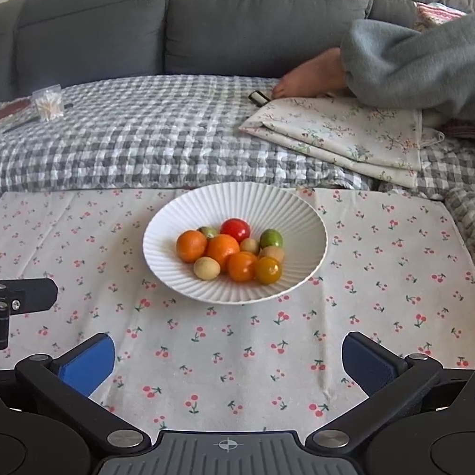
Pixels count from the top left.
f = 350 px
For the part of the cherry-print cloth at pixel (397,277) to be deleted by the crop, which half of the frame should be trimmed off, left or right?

right

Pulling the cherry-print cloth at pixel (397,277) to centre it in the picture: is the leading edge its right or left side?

left

